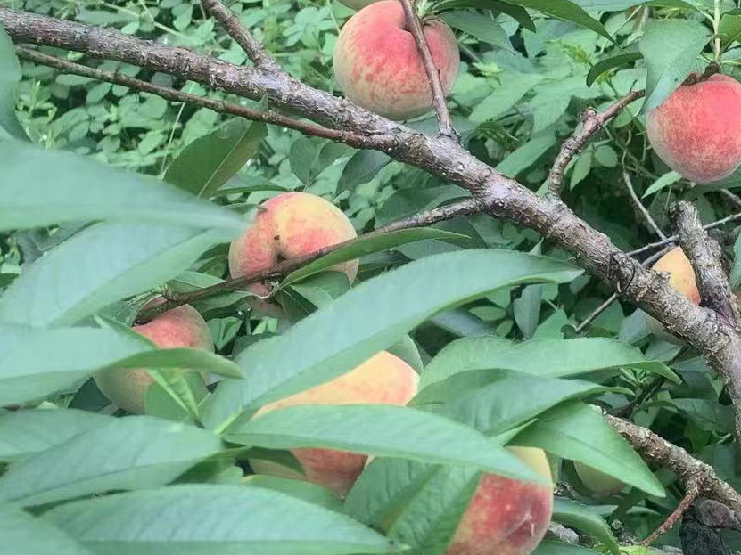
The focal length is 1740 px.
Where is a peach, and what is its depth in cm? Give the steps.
Position in the image: (343, 390)
Endpoints: (291, 477), (399, 356)
Size in the image = √((399 - 291)² + (477 - 356)²) = 162 px
True size ≈ 5.8 cm
Distance from the camera = focal length · true size / size in the image = 1740 · 5.8 / 162 = 62.3 cm
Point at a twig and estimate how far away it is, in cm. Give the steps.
Position in the image: (197, 100)
Endpoints: (16, 48), (372, 144)
Size in the image = √((372 - 16)² + (144 - 48)²) = 369 px
True size ≈ 17.5 cm
Distance from the camera = focal length · true size / size in the image = 1740 · 17.5 / 369 = 82.5 cm
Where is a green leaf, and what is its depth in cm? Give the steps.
Position in the image: (371, 321)
Endpoints: (205, 406), (564, 264)
Size in the image = √((564 - 205)² + (406 - 264)²) = 386 px
True size ≈ 12.8 cm
Distance from the camera = focal length · true size / size in the image = 1740 · 12.8 / 386 = 57.7 cm
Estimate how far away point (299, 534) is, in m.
0.501
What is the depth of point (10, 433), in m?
0.540
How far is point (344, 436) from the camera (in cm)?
53.3
